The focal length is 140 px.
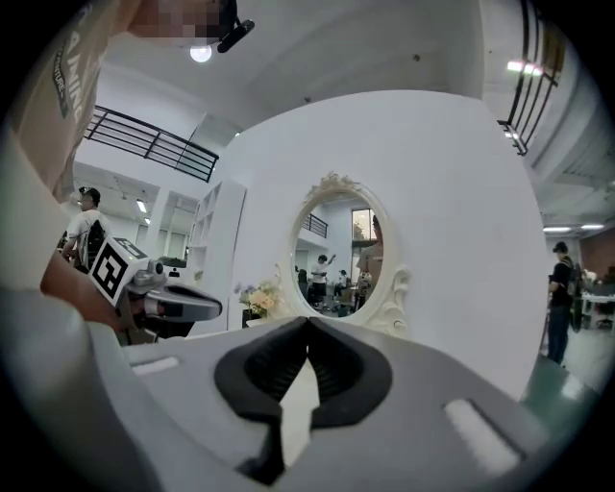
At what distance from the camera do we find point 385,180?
575 millimetres

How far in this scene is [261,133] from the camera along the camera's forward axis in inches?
67.14

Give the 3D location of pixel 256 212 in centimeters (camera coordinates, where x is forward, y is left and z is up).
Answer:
(120.3, 44.0, 26.6)

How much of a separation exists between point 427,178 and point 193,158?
4.790 m

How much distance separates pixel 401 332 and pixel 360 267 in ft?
0.958

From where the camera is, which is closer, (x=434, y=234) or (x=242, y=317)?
(x=434, y=234)

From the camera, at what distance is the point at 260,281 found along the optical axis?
960 millimetres

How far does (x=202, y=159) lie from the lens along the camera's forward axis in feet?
10.182

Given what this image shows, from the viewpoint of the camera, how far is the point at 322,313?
0.634 meters

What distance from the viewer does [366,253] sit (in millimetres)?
578

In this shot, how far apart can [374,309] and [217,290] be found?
4.263ft

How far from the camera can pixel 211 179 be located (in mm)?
3150

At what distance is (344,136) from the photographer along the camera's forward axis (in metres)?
0.770

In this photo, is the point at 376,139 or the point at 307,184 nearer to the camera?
the point at 376,139

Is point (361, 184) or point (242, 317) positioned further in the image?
point (242, 317)

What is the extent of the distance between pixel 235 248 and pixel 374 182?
1.283 metres

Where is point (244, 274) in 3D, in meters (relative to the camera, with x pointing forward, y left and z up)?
(1.126, 0.513, -0.253)
